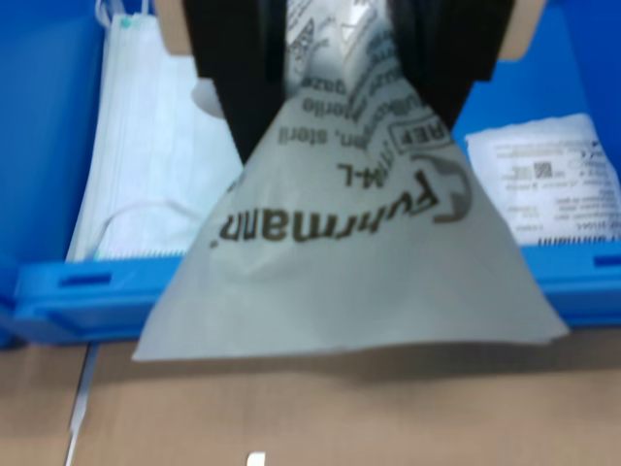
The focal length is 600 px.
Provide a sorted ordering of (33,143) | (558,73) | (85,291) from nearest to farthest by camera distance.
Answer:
(85,291)
(33,143)
(558,73)

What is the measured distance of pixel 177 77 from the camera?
0.343m

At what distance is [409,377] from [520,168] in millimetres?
111

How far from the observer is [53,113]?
0.973ft

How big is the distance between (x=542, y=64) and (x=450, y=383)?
20.0 centimetres

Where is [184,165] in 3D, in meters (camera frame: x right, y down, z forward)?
(-0.067, -0.035, 0.314)

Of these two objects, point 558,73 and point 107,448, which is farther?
point 558,73

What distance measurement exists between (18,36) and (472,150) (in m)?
0.215

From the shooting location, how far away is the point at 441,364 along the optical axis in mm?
274

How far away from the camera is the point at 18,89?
0.874ft

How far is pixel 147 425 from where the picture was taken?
0.268 metres

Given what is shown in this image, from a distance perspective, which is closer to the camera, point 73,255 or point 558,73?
point 73,255

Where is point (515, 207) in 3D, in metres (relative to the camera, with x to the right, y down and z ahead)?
(0.094, -0.011, 0.279)

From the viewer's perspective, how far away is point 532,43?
36.4 centimetres

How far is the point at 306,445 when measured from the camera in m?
0.257

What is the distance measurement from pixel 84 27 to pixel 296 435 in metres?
0.251

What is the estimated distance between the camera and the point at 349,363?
27.7cm
